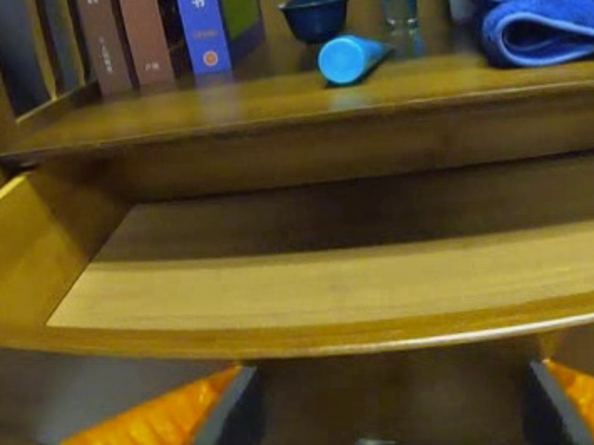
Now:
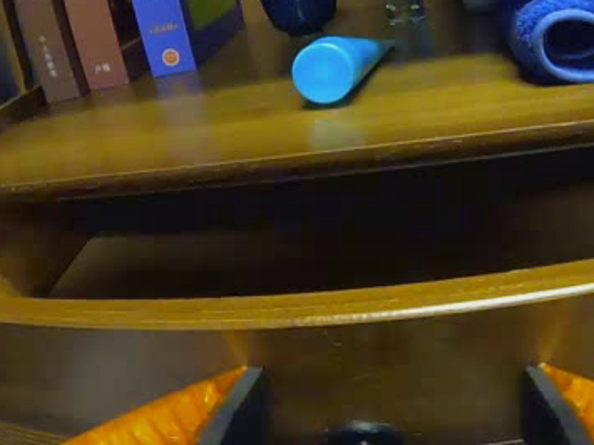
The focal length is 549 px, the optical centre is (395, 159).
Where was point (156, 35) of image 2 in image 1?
[199, 40]
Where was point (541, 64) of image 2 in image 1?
[502, 53]
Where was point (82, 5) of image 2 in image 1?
[137, 13]
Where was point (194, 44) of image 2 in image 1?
[230, 48]
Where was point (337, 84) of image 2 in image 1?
[351, 69]
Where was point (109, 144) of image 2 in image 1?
[163, 116]
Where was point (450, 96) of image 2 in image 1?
[435, 78]
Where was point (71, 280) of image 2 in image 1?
[114, 244]
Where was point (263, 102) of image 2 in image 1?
[287, 87]
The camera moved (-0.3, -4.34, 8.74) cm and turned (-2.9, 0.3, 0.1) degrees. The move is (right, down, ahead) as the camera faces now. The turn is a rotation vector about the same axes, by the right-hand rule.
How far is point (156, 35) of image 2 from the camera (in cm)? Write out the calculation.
Same point in image 1: (199, 40)
Lens distortion: too large to triangulate
Depth by eye ≈ 37.0 cm
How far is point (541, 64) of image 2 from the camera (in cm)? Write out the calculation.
Same point in image 1: (502, 53)
Lens distortion: too large to triangulate
Depth by eye ≈ 25.0 cm
